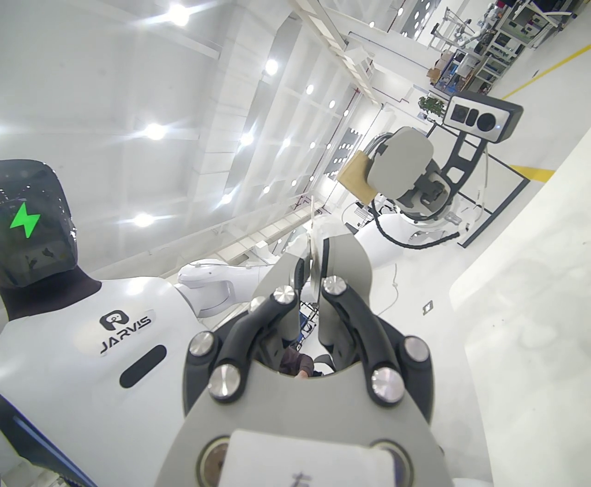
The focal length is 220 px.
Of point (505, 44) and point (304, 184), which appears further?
point (304, 184)

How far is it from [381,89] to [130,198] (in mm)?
6144

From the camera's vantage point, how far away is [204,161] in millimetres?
3633

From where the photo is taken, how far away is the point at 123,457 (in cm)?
24.0

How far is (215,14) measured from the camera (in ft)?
8.463

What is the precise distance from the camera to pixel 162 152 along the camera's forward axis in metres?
3.089

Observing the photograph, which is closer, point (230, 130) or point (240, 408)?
point (240, 408)

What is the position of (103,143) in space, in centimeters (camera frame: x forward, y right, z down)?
(247.5, -241.0, -108.2)

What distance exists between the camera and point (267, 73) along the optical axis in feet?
11.728

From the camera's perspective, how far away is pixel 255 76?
3398 mm

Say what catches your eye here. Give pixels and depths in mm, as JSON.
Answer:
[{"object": "padlock", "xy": [354, 181], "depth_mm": 203}]

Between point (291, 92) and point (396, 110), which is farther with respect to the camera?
point (396, 110)

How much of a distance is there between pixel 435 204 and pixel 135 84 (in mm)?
3470

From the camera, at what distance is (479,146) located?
23.5cm

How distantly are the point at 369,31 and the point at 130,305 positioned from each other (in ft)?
18.612

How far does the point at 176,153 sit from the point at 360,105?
4.926 metres

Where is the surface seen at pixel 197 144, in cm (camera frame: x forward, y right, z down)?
(347.5, -168.4, -143.7)

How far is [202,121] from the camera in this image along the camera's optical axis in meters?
3.319
